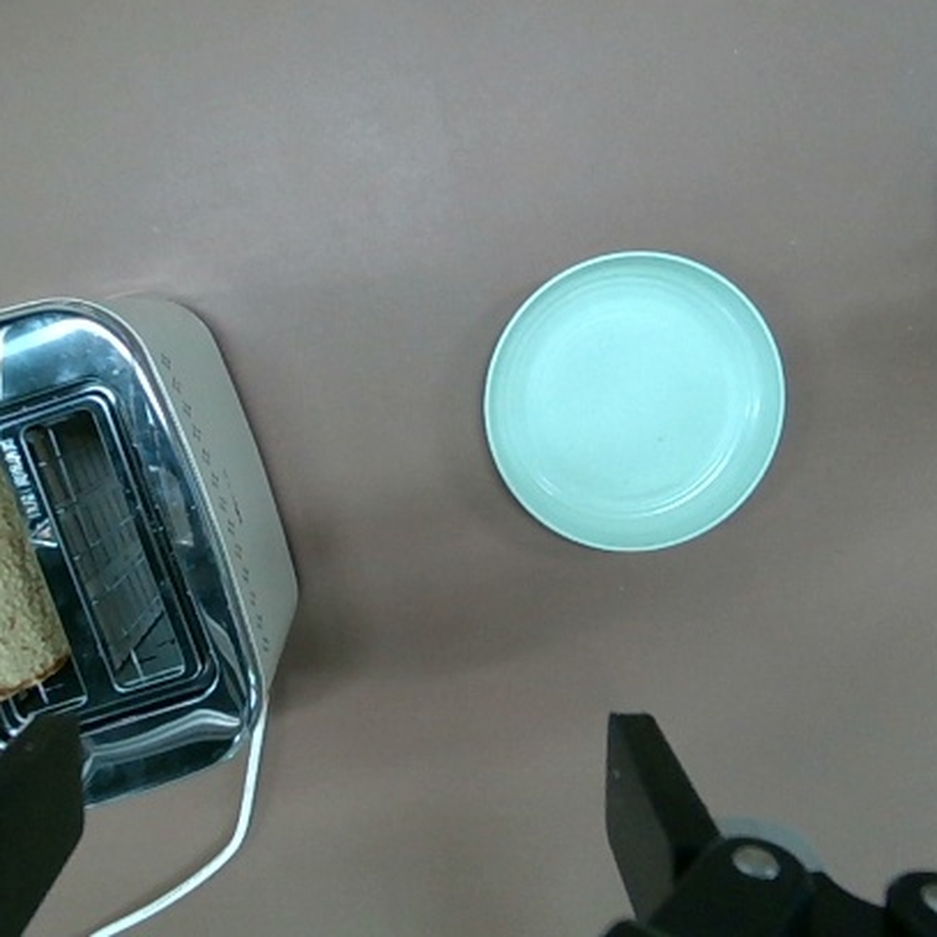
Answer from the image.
1. Is the separation between the toaster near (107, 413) and the tool tip below 0.1 m? (yes/no)
No.
